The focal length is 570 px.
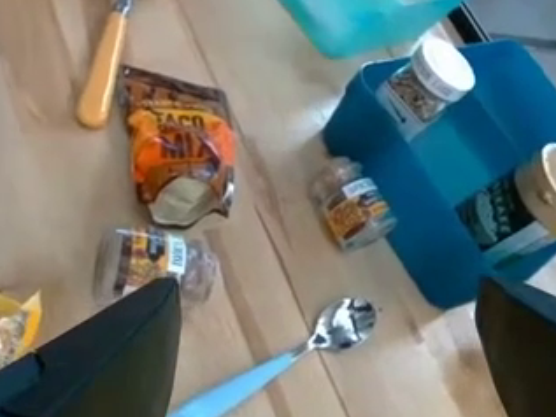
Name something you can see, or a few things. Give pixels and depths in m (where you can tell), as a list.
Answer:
- red snack packet (176,153): 0.343 m
- blue-handled spoon (263,372): 0.317 m
- blue bin (484,177)

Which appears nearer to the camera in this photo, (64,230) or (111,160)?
(64,230)

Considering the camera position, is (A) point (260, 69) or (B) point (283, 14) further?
(B) point (283, 14)

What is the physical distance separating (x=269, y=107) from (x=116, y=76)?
0.117 meters

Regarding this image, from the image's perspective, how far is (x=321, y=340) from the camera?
0.349 meters

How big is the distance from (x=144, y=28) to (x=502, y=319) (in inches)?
14.81

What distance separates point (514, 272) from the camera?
0.402m

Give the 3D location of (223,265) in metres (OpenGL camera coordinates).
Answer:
(-0.033, -0.034, -0.346)

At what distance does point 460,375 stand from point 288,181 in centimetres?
18.1

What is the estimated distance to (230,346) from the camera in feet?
1.059

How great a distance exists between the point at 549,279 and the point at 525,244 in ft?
0.455

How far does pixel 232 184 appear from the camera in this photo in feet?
1.151

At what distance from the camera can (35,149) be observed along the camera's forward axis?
1.068 ft

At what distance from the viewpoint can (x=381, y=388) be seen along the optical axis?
357mm

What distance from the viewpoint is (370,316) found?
1.191ft

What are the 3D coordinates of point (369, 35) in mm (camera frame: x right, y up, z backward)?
(80, 151, -499)

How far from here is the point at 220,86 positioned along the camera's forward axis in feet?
1.383
